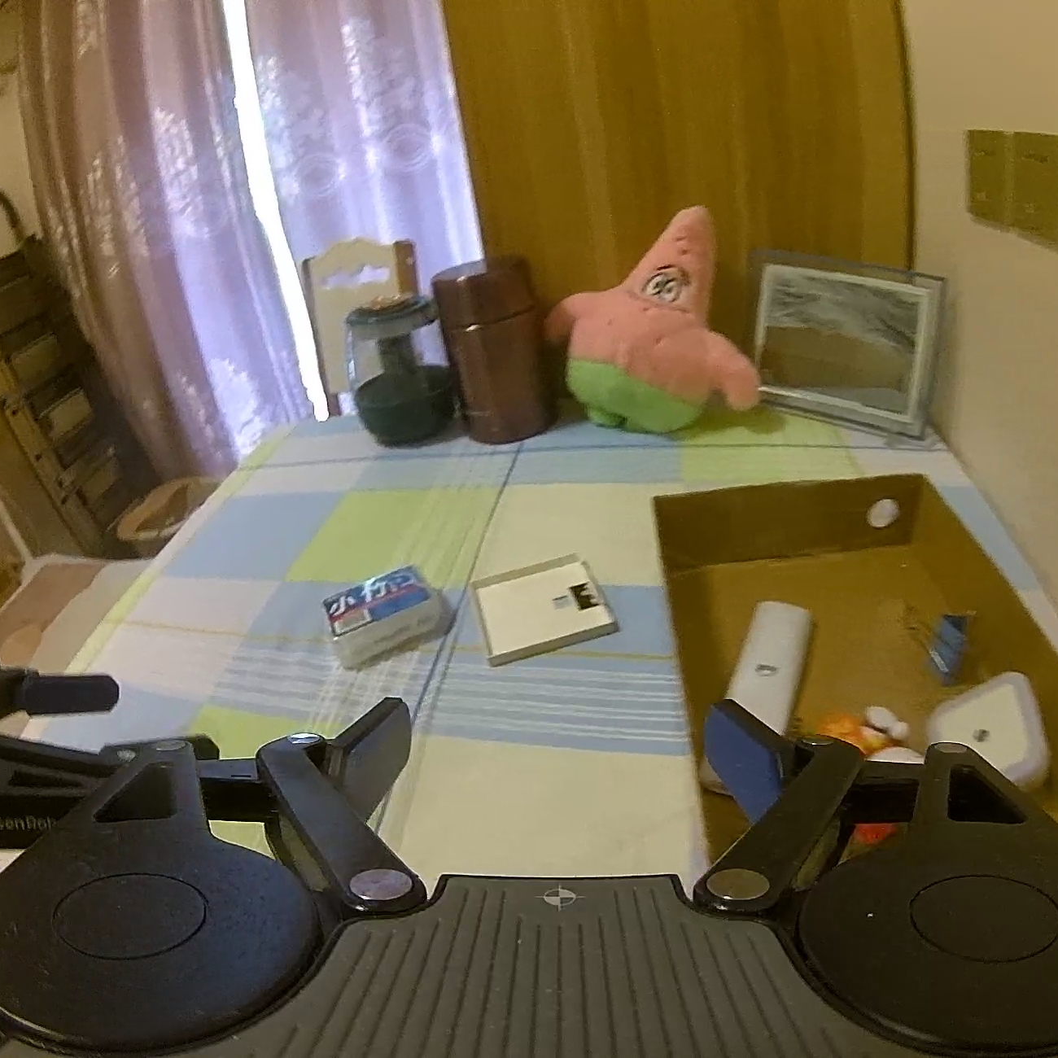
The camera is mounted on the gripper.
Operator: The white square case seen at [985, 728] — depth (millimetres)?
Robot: Somewhere near 237 mm.
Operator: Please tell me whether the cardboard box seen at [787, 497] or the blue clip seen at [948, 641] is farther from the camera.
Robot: The cardboard box is deeper.
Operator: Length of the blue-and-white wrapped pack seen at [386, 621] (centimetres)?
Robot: Looks like 8.3 cm.
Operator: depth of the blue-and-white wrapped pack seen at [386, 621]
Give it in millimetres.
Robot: Its depth is about 409 mm.
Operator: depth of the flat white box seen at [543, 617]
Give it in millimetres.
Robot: Close to 424 mm.
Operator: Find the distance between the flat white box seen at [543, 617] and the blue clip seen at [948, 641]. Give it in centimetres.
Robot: My estimate is 27.0 cm.
